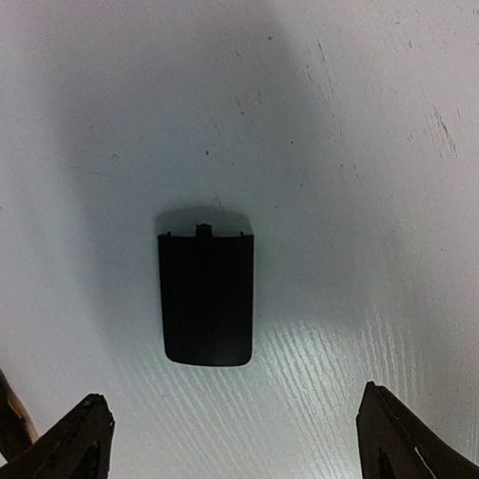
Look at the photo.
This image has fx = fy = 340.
Input: Laying a cloth over one half of the frame, right or left, which half leaves the screwdriver at x=3, y=414 covered?
Output: Left
Input: Sharing only one half of the picture, left or right, which half would mostly show the screwdriver at x=3, y=414?
Output: Left
